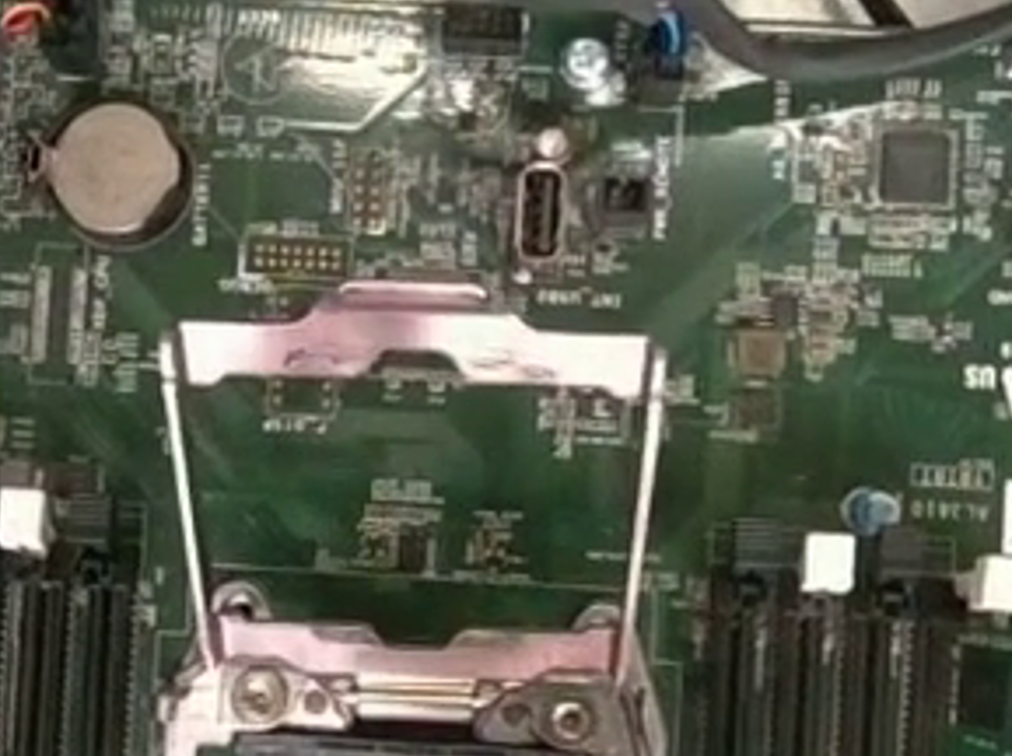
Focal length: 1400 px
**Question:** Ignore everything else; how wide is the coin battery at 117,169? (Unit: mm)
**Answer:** About 24 mm

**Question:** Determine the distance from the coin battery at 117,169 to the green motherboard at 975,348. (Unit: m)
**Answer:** About 0.133 m

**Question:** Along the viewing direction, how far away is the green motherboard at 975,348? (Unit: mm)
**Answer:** About 212 mm

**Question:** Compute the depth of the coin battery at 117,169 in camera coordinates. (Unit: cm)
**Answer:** About 21.1 cm

